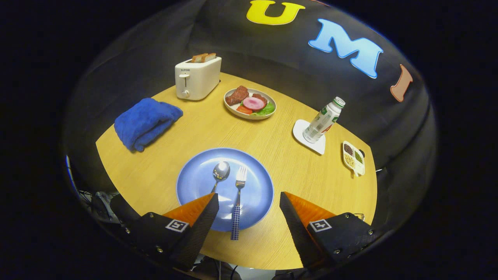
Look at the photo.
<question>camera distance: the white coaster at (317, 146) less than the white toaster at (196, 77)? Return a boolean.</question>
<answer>False</answer>
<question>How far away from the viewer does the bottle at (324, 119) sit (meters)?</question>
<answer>0.339</answer>
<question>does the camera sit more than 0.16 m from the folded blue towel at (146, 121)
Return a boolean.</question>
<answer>True</answer>
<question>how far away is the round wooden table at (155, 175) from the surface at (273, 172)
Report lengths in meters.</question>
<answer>0.294</answer>
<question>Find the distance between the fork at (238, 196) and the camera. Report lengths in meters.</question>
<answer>0.247</answer>
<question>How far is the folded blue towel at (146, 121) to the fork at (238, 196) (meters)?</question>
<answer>0.320</answer>
